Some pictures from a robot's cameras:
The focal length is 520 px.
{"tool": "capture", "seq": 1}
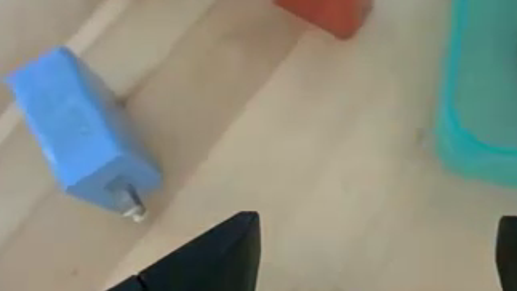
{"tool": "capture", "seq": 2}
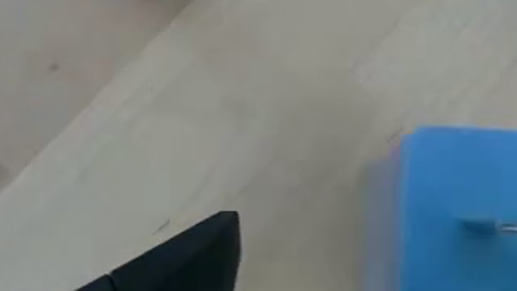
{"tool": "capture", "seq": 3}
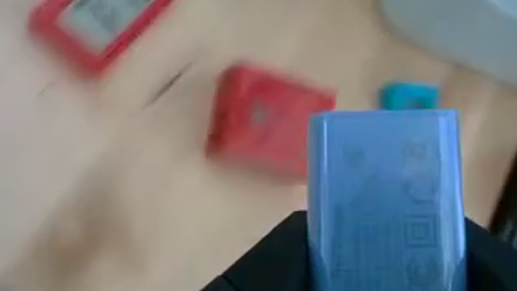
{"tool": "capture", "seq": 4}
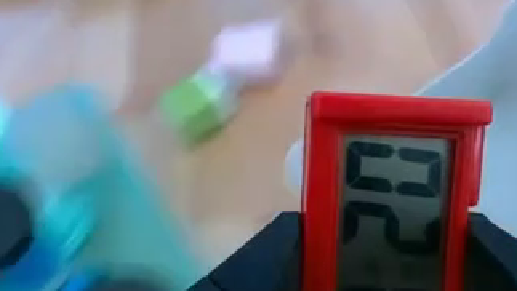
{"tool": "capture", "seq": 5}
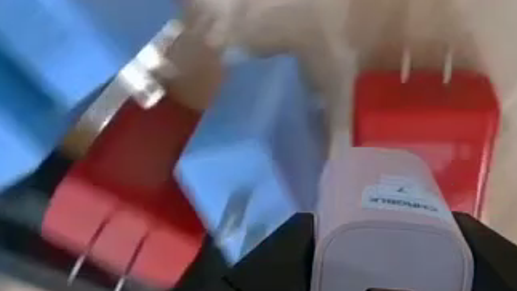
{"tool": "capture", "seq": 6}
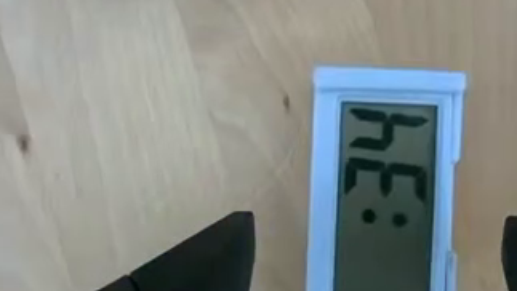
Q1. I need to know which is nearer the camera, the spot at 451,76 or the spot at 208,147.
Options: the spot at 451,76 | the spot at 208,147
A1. the spot at 451,76

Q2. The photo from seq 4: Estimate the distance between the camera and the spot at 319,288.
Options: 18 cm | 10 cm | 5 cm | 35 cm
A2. 10 cm

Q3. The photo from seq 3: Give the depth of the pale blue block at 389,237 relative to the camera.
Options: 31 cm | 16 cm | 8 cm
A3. 8 cm

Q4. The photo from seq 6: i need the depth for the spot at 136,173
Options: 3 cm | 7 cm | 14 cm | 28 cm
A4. 14 cm

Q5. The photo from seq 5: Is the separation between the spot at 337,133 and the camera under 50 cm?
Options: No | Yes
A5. Yes

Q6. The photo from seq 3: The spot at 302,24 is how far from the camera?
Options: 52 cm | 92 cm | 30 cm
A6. 30 cm

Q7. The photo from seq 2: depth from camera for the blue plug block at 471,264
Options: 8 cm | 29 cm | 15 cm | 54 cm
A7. 8 cm

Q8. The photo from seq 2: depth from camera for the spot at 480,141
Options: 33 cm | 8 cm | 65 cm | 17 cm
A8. 8 cm

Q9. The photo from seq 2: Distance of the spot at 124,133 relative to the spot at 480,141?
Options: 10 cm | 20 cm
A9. 10 cm

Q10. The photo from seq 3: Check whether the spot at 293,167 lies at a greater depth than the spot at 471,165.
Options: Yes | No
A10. No

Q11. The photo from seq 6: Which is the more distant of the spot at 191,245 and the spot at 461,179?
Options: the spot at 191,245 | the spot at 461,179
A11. the spot at 461,179

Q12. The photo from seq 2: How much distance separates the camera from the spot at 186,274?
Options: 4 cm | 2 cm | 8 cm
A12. 8 cm

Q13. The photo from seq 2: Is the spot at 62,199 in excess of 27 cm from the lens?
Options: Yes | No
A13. No

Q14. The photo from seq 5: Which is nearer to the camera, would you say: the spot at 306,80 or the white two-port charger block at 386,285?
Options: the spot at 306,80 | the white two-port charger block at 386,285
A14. the white two-port charger block at 386,285

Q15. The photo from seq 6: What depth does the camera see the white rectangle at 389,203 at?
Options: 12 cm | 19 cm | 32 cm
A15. 12 cm

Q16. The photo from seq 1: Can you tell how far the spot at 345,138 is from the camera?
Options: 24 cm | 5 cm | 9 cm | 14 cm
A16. 24 cm

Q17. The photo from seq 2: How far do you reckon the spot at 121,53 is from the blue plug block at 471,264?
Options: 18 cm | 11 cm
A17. 11 cm

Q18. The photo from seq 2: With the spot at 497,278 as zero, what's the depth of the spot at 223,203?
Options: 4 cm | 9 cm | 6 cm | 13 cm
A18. 6 cm

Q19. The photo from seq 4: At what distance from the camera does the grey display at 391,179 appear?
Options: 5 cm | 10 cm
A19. 10 cm

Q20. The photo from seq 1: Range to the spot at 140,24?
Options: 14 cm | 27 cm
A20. 27 cm

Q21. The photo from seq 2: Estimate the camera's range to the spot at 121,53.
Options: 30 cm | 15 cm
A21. 15 cm

